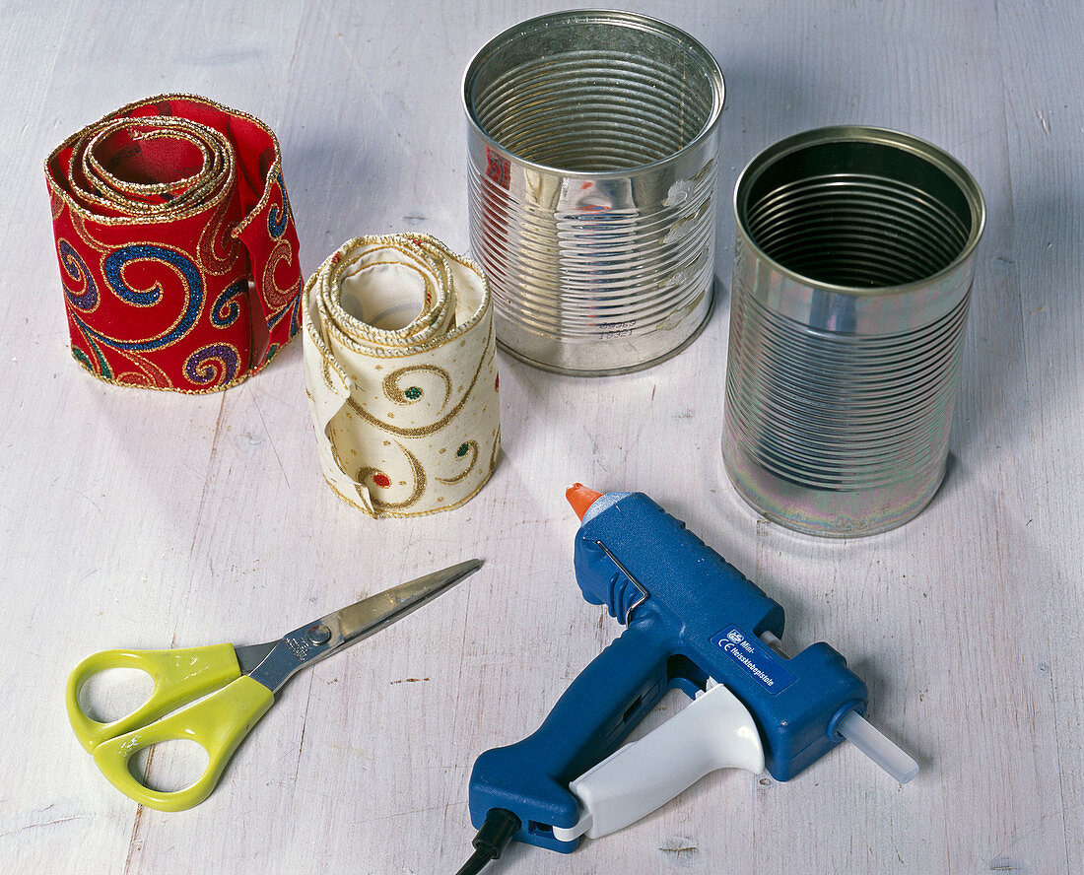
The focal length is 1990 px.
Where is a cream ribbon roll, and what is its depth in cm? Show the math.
Location: (402, 375)
Endpoints: (387, 236), (415, 514)
Size in the image = √((415 - 387)² + (514 - 236)²) = 279 px
Physical size ≈ 9.7 cm
Depth = focal length × physical size / size in the image = 1990 × 9.7 / 279 = 69.2 cm
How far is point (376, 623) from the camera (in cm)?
68.1
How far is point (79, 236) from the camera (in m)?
0.713
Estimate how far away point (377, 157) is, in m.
0.861
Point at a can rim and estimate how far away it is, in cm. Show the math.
Location: (605, 20)
Endpoints: (464, 78), (724, 83)
Size in the image = √((724 - 464)² + (83 - 78)²) = 260 px
Physical size ≈ 9.8 cm
Depth = focal length × physical size / size in the image = 1990 × 9.8 / 260 = 75.0 cm
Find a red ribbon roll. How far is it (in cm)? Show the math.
Location: (175, 244)
Endpoints: (152, 99), (197, 391)
Size in the image = √((197 - 152)² + (391 - 99)²) = 295 px
Physical size ≈ 11.0 cm
Depth = focal length × physical size / size in the image = 1990 × 11.0 / 295 = 74.2 cm
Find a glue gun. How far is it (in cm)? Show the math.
Location: (652, 659)
Endpoints: (470, 812), (782, 617)
Size in the image = √((782 - 470)² + (812 - 617)²) = 368 px
Physical size ≈ 11.8 cm
Depth = focal length × physical size / size in the image = 1990 × 11.8 / 368 = 63.8 cm
